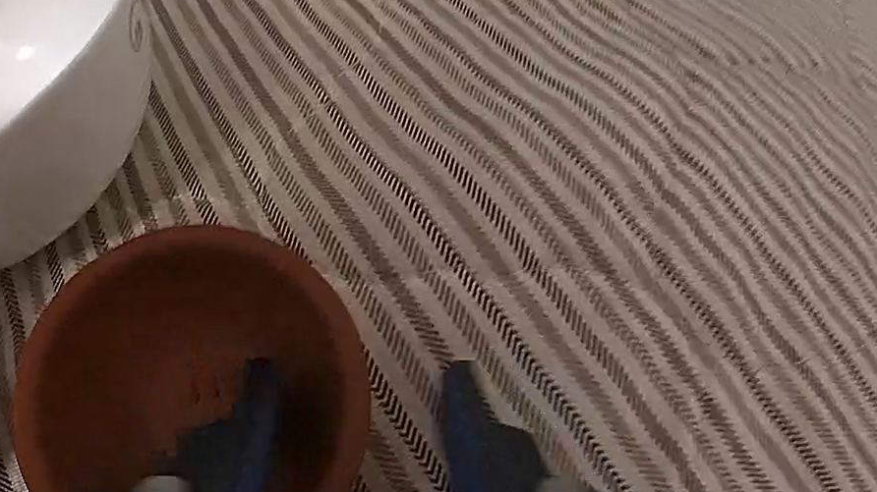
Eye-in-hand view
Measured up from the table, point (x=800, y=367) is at 0 millimeters.
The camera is 132 millimeters above the table.
